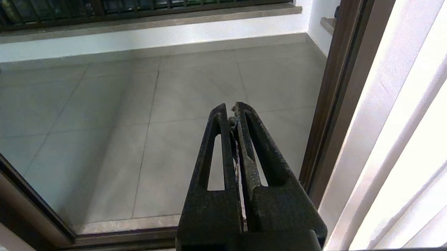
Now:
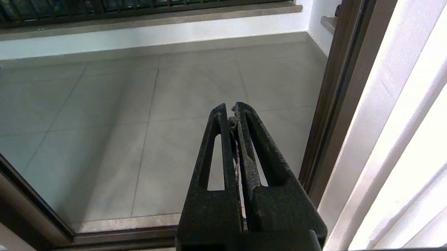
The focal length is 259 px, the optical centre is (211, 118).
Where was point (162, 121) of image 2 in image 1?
[163, 122]
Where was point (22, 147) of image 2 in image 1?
[23, 149]
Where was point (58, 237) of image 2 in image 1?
[59, 238]
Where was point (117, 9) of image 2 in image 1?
[118, 12]
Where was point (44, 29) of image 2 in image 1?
[44, 32]
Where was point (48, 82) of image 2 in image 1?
[49, 85]
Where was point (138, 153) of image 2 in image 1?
[139, 154]
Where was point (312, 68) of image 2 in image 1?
[312, 69]
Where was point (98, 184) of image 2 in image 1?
[99, 186]
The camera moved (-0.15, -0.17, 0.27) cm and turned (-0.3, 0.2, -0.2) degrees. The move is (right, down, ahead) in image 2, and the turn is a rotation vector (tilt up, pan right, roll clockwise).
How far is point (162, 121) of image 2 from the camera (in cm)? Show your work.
Same point in image 1: (163, 122)
Lens distortion: small
With the camera's turn undone = (163, 122) rotated by (0.3, -0.2, 0.2) degrees = (162, 120)
Disparity in y = 120 - 121 = -1 px, too small to triangulate
Depth: about 139.7 cm
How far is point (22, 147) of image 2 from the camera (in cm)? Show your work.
Same point in image 1: (23, 149)
Lens distortion: small
With the camera's turn undone = (23, 149) rotated by (0.3, -0.2, 0.2) degrees = (22, 147)
Disparity in x = 22 - 22 = 0 px, too small to triangulate
Depth: about 136.3 cm
